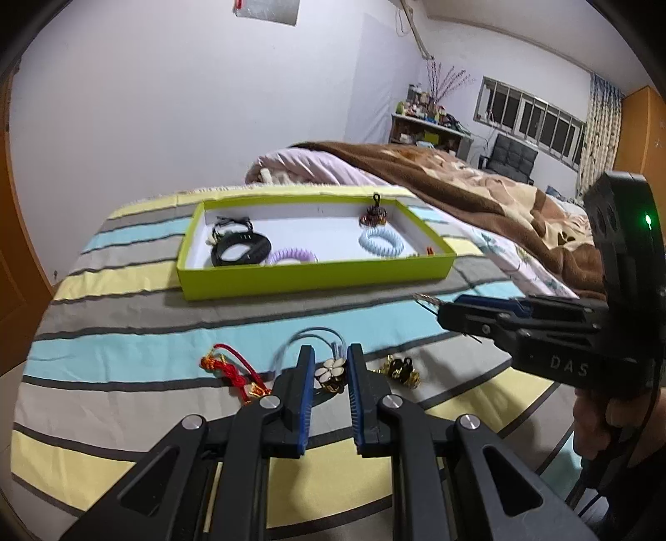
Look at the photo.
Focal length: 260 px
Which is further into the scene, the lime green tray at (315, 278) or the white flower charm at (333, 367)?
lime green tray
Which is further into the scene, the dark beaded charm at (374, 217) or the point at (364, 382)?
dark beaded charm at (374, 217)
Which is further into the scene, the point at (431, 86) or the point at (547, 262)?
point at (431, 86)
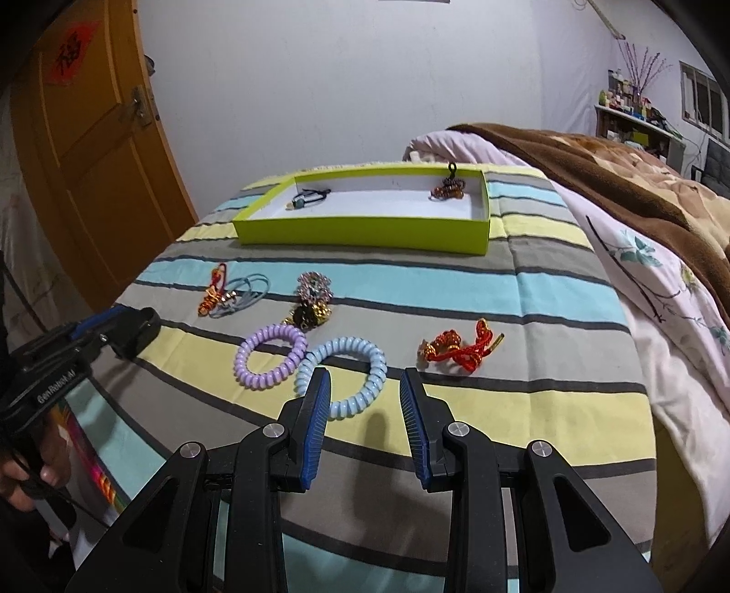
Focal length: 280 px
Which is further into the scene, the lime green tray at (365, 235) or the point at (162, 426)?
lime green tray at (365, 235)
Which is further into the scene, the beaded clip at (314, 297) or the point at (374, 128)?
point at (374, 128)
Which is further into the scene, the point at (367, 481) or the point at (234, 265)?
point at (234, 265)
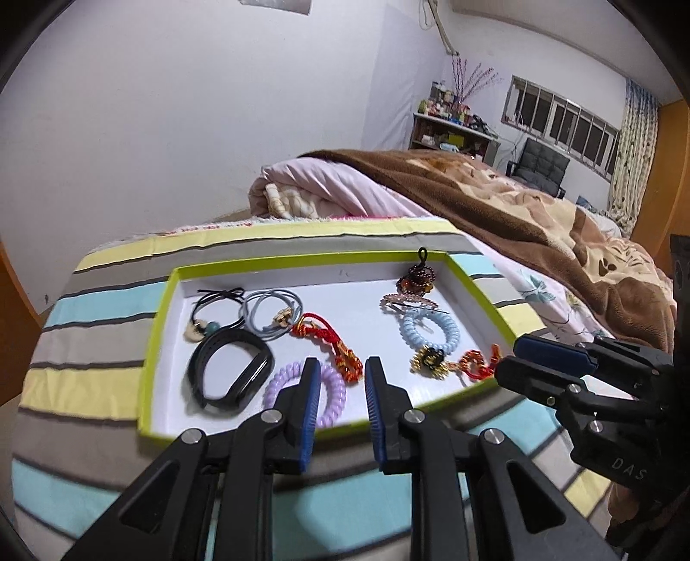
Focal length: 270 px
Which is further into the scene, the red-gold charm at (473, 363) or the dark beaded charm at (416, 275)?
dark beaded charm
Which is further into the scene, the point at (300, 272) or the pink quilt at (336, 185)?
pink quilt at (336, 185)
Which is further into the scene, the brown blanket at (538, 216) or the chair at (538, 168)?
chair
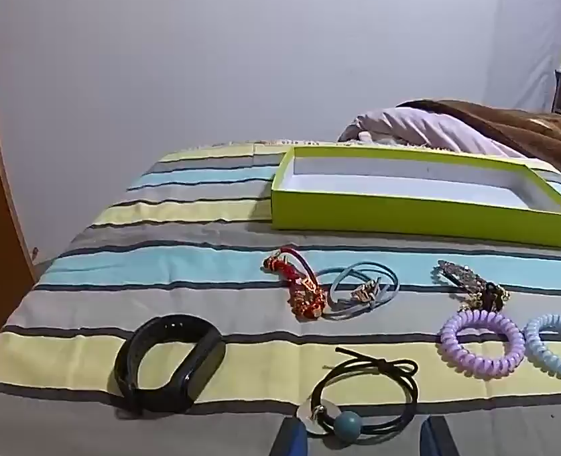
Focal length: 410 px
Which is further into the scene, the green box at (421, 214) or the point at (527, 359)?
green box at (421, 214)
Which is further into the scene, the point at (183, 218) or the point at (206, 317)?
point at (183, 218)
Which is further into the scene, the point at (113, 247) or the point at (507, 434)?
point at (113, 247)
